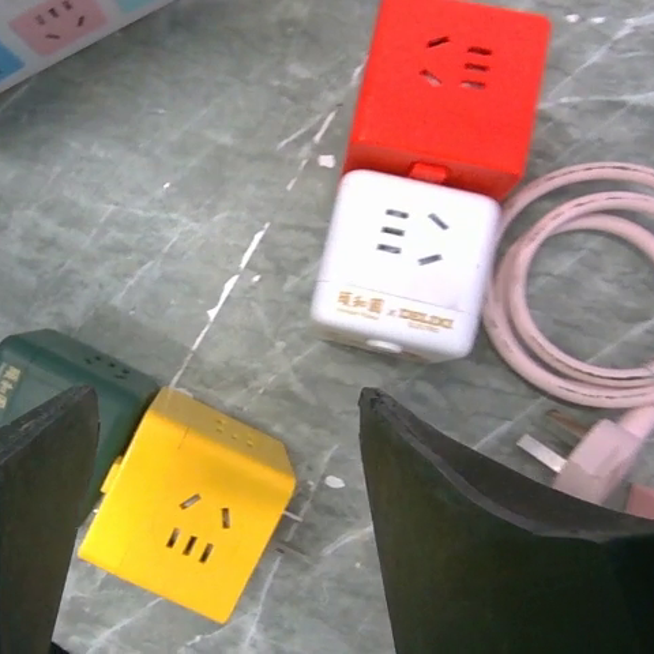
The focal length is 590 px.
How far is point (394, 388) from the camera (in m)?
0.260
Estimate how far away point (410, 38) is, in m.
0.198
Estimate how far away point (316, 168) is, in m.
0.264
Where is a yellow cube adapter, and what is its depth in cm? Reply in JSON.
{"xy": [200, 483], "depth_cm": 20.6}
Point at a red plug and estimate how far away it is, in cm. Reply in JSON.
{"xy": [457, 60], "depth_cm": 19.7}
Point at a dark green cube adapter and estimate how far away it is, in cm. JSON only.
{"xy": [44, 361], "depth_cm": 21.3}
